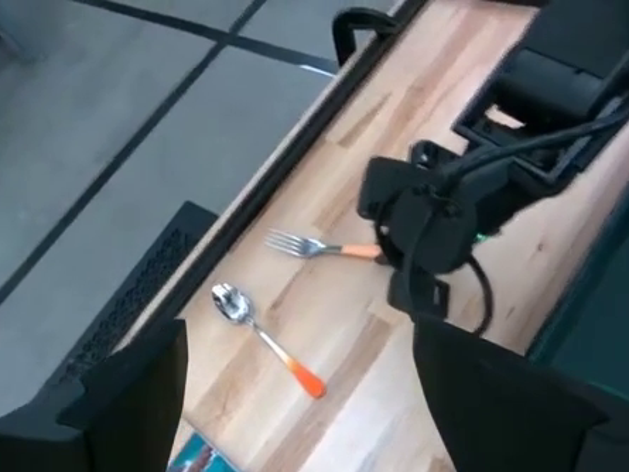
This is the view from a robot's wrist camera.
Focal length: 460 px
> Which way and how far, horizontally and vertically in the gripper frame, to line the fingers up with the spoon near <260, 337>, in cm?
left by 0.8, then down by 20.6
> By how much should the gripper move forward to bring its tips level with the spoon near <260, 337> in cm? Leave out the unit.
36.3
